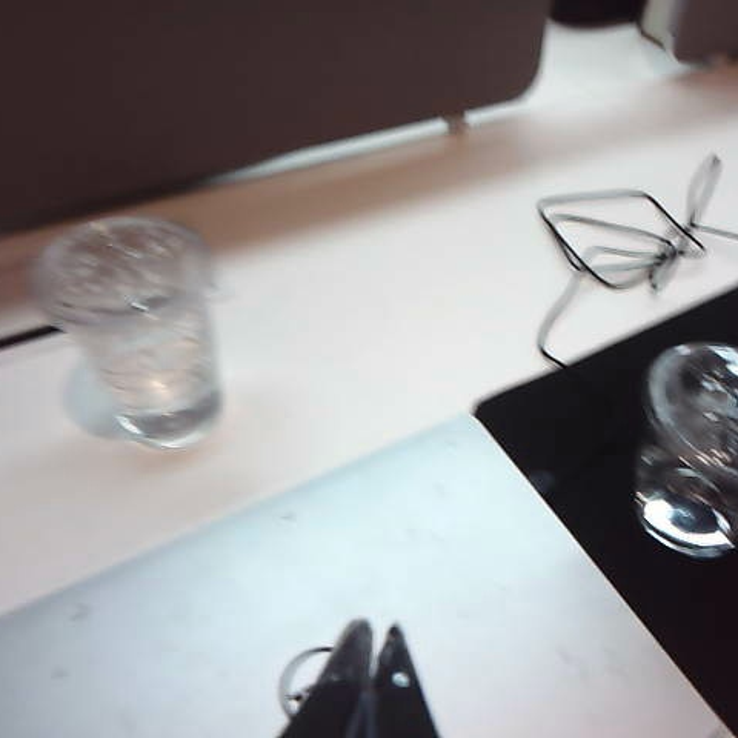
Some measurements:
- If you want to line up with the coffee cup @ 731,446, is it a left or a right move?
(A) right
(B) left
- (A)
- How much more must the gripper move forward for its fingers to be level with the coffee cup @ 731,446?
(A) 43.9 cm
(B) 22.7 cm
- (B)
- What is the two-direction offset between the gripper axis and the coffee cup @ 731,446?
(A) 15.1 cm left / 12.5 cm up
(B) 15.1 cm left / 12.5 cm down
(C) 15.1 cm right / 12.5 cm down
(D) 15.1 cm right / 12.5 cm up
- (C)
